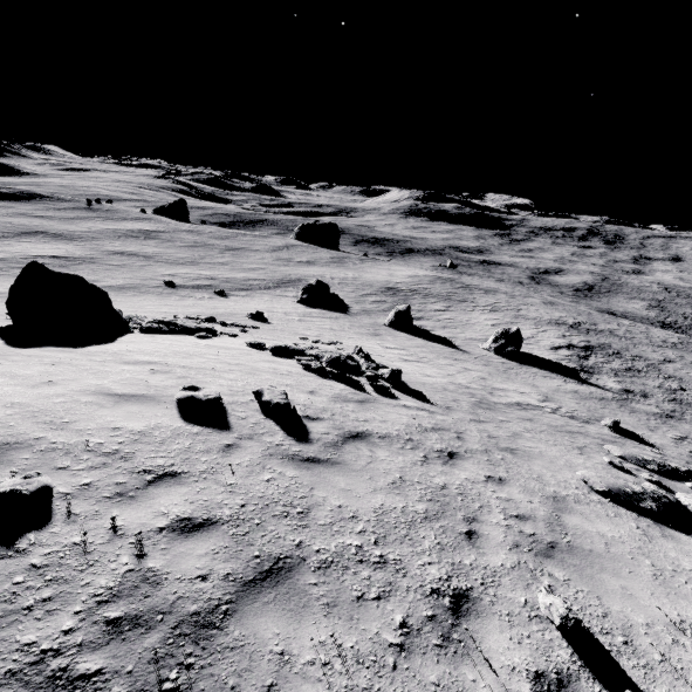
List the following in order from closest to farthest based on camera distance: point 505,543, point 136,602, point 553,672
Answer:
point 136,602 → point 553,672 → point 505,543

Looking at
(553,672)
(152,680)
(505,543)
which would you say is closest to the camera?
(152,680)

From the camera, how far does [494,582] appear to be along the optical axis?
16.1 ft

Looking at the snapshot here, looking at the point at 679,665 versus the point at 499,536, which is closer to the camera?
the point at 679,665

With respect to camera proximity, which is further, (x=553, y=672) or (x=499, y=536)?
(x=499, y=536)

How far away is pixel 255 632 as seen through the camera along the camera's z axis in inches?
138

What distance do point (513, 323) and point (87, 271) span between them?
48.2 m

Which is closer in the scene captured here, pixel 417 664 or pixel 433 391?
pixel 417 664

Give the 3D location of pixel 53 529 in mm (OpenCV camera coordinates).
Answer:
(-3093, 1939, 4005)

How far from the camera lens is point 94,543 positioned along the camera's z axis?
13.0 feet

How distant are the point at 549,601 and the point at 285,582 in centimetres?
304

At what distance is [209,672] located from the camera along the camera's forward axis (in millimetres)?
3111

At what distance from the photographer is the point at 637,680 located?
4.00 metres

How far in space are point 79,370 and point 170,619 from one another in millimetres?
7002

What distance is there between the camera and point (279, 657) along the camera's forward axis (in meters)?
3.36

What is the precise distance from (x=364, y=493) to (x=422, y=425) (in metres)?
4.33

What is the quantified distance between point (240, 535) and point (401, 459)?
12.6ft

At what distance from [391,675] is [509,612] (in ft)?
6.01

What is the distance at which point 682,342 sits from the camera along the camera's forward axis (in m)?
43.1

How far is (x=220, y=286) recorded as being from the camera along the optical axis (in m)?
43.9

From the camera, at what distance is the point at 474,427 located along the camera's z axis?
36.2ft

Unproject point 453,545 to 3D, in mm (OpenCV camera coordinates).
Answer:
(1539, 2841, 5414)

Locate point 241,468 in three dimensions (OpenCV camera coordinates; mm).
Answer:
(-1638, 1927, 5931)
